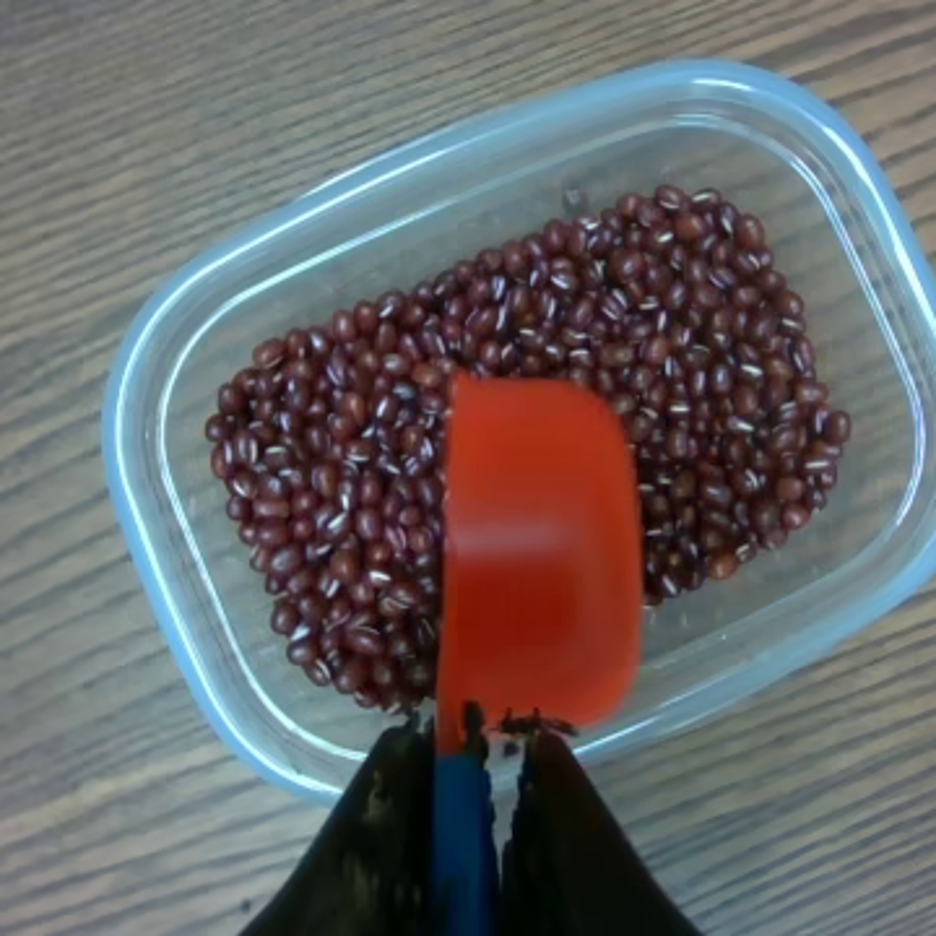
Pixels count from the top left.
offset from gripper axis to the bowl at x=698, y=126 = right by 4.0 centimeters / up by 6.3 centimeters
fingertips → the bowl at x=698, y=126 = 13.2 centimeters
